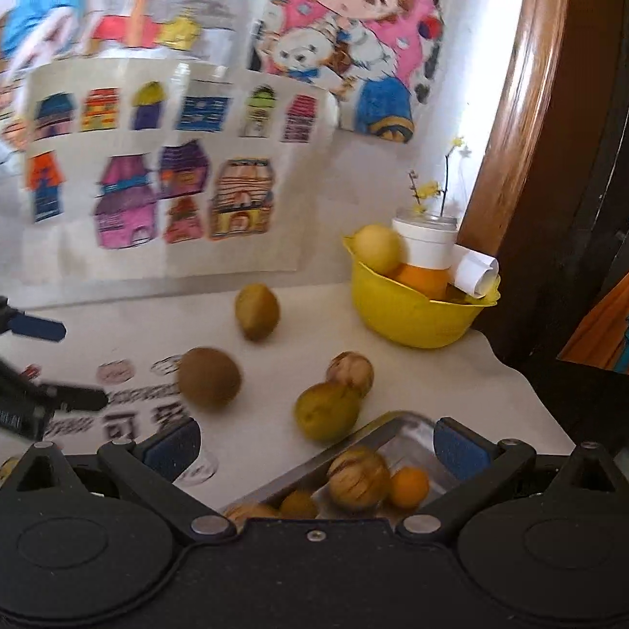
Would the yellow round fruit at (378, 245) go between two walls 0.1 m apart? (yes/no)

Yes

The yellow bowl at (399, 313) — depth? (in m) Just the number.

0.401

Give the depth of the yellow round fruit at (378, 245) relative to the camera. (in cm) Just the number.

38.1

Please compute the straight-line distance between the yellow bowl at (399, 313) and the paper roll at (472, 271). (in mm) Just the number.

116

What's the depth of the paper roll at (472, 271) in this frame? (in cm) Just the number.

41.9

